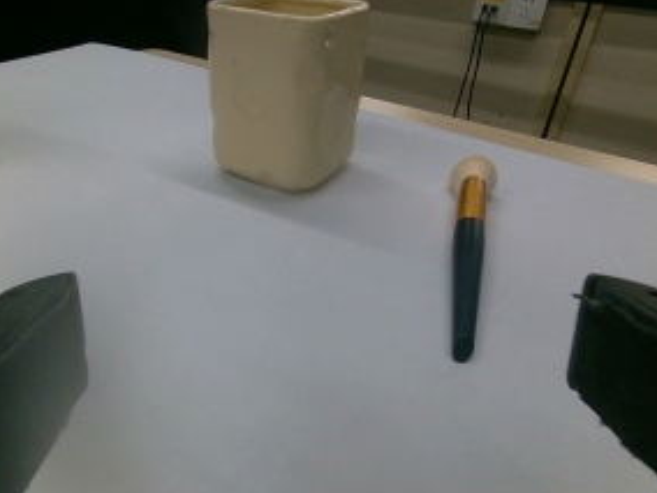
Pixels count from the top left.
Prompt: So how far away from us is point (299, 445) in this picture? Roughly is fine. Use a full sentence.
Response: The range from the camera to point (299, 445) is 0.18 m.

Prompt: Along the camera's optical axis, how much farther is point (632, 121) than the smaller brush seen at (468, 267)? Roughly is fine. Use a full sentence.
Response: The depth gap between the smaller brush seen at (468, 267) and the farther point (632, 121) is 1.11 m.

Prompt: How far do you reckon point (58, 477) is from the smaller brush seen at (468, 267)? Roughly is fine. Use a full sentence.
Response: In the real scene, point (58, 477) and the smaller brush seen at (468, 267) are separated by 0.20 m, point to point.

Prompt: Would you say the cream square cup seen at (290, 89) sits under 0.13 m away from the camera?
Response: No.

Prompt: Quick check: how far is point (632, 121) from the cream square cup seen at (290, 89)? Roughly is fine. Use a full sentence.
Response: The vector from point (632, 121) to the cream square cup seen at (290, 89) has a length of 1.36 m.

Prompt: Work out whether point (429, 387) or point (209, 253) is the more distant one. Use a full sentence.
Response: Depth comparison of point (429, 387) and point (209, 253): the farther is point (209, 253).

